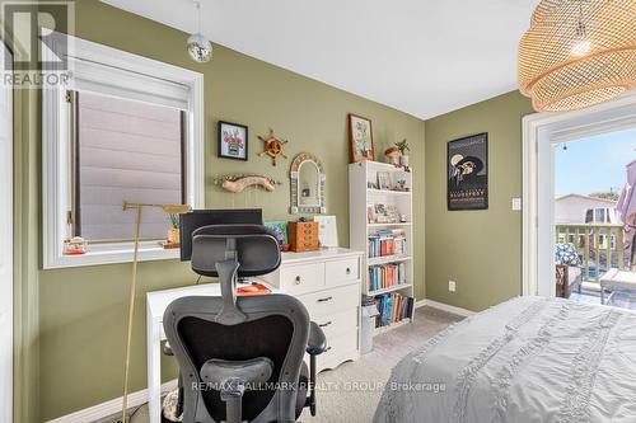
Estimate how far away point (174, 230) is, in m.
2.021
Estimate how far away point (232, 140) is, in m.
2.248
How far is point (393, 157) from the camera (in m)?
3.193
